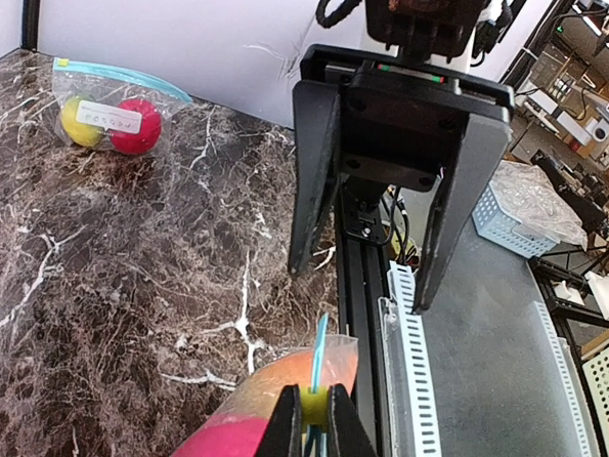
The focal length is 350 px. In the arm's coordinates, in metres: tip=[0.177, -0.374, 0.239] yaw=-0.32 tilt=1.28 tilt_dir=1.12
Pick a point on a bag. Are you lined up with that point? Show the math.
Bag: pixel (118, 109)
Spot straight below the gripper: (314, 398)
Gap right in the image ≈ -0.197 m
Gap up in the image ≈ 0.335 m
Image right, in the arm's axes = (cos(yaw), sin(yaw)) = (cos(-0.32), sin(-0.32)) = (0.949, -0.315)
Image up, in the arm's axes = (-sin(yaw), cos(yaw)) = (0.315, 0.949)
Move = gap right · image right + gap up · image up = -0.197 · (0.949, -0.315) + 0.335 · (0.315, 0.949) = (-0.081, 0.380) m
Target = tip + move = (0.177, -0.374) + (-0.081, 0.380) = (0.096, 0.006) m
Distance to move = √((-0.081)² + 0.380²) = 0.389 m
Lined up (within 0.02 m)? 0.389 ≥ 0.02, so no
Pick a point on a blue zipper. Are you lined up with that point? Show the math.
Blue zipper: pixel (125, 75)
Spot straight below the gripper: (314, 398)
Gap right in the image ≈ -0.200 m
Gap up in the image ≈ 0.352 m
Image right, in the arm's axes = (cos(yaw), sin(yaw)) = (cos(-0.32), sin(-0.32)) = (0.949, -0.315)
Image up, in the arm's axes = (-sin(yaw), cos(yaw)) = (0.315, 0.949)
Move = gap right · image right + gap up · image up = -0.200 · (0.949, -0.315) + 0.352 · (0.315, 0.949) = (-0.079, 0.397) m
Target = tip + move = (0.177, -0.374) + (-0.079, 0.397) = (0.098, 0.023) m
Distance to move = √((-0.079)² + 0.397²) = 0.405 m
Lined up (within 0.02 m)? 0.405 ≥ 0.02, so no
